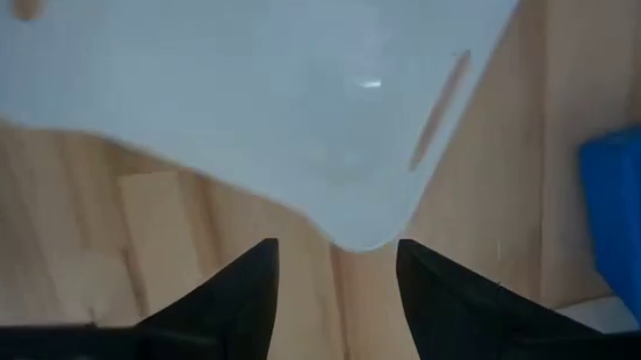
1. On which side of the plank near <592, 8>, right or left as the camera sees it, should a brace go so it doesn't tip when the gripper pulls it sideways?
left
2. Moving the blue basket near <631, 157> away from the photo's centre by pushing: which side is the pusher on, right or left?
left
